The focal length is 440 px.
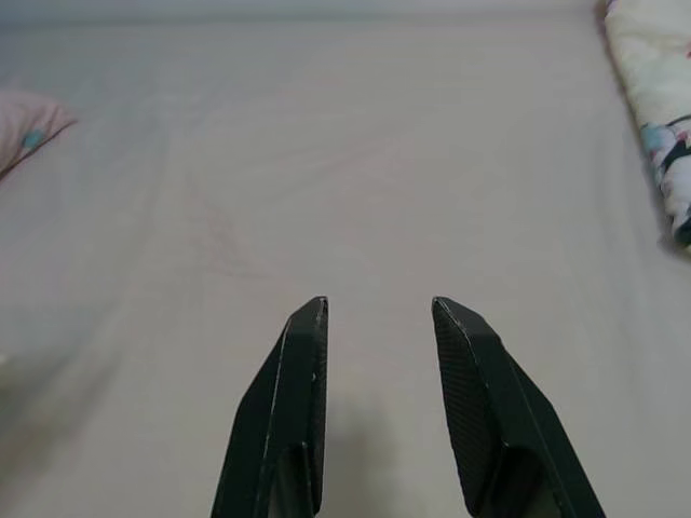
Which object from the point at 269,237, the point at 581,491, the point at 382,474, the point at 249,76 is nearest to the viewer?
the point at 581,491

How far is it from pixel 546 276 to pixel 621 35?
45.0 cm

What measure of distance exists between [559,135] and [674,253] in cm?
20.7

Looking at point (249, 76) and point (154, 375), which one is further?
point (249, 76)

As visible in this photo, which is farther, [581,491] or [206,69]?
[206,69]

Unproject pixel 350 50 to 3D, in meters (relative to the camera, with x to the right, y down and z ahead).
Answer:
(0.008, -0.361, 0.779)

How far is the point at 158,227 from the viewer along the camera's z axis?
535 millimetres

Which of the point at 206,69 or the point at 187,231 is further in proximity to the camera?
the point at 206,69

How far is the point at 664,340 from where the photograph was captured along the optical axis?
1.268 ft

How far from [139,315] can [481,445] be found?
453mm

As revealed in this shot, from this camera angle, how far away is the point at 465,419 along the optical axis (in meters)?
0.083

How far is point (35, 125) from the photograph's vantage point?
2.172 ft

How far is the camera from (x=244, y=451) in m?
0.066

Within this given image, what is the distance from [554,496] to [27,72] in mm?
1077

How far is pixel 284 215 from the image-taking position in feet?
1.725

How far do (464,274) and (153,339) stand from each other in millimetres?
321

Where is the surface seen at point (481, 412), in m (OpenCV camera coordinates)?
(0.023, 0.028, 0.076)

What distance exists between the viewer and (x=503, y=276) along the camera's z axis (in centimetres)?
44.3

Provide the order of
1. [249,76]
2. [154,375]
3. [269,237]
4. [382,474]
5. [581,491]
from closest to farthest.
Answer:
[581,491] < [382,474] < [154,375] < [269,237] < [249,76]

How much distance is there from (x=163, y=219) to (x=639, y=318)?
0.523m

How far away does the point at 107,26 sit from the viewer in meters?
0.913

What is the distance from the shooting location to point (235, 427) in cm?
7.0

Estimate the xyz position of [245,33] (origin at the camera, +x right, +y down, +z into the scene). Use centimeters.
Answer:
(-19.1, -42.1, 83.9)
